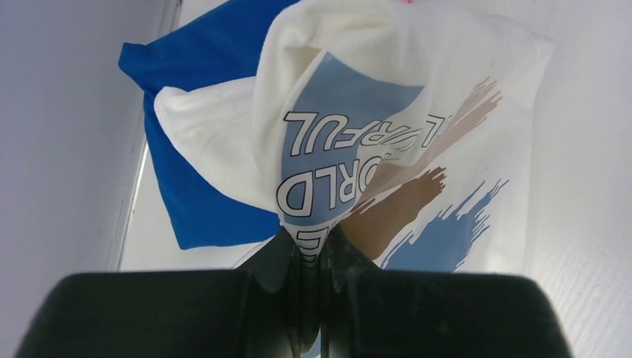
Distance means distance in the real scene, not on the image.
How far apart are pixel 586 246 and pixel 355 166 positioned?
23.1cm

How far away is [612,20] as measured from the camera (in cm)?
22.8

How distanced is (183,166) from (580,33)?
0.351 metres

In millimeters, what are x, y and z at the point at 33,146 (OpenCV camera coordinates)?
(-305, -36, 343)

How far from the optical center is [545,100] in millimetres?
244

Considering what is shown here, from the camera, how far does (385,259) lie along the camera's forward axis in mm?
183

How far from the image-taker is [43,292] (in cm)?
41.2

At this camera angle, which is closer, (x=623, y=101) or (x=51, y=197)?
(x=623, y=101)

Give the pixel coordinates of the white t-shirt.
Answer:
(388, 127)

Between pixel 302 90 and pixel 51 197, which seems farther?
pixel 51 197

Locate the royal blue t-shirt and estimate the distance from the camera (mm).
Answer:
(190,197), 323 mm

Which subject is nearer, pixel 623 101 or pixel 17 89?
pixel 623 101

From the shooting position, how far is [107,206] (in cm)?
43.7

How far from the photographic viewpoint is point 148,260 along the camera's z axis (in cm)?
40.0

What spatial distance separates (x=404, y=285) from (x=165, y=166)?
33.9cm

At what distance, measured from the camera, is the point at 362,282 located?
0.038m

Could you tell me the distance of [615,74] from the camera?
22.8 cm

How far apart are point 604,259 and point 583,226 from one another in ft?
0.087

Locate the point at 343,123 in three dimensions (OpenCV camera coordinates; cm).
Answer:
(0.9, -1.8, 10.3)
